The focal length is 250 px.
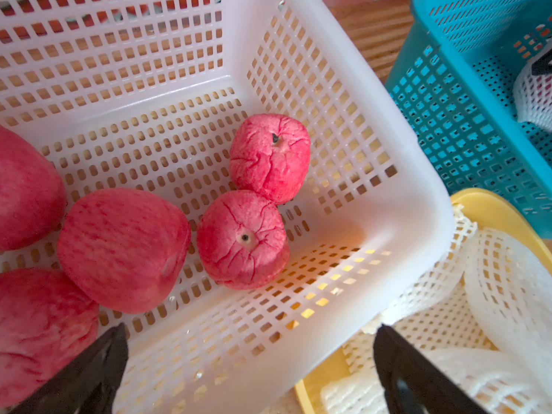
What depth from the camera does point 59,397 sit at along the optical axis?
6.0 cm

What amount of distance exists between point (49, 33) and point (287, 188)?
0.650 ft

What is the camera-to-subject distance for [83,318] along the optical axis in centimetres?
14.2

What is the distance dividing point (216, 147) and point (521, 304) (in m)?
0.269

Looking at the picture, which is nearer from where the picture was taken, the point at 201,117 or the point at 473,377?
the point at 473,377

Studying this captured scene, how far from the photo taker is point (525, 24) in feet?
1.310

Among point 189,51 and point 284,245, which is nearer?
point 284,245

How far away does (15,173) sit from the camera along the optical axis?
5.10 inches

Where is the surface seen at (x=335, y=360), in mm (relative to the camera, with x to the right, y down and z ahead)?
(48, 119, 219)

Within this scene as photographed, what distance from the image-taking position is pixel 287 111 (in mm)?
242

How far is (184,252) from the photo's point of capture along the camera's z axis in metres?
0.161

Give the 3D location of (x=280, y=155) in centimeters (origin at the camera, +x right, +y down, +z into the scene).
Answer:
(0.2, -3.5, 18.3)

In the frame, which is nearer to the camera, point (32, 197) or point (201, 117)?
point (32, 197)

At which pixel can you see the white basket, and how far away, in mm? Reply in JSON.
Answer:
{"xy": [372, 174], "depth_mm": 197}

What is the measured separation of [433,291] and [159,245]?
20.7cm

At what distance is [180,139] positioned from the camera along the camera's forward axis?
23.3 centimetres

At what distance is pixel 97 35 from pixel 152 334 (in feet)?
0.720

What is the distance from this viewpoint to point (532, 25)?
0.398m
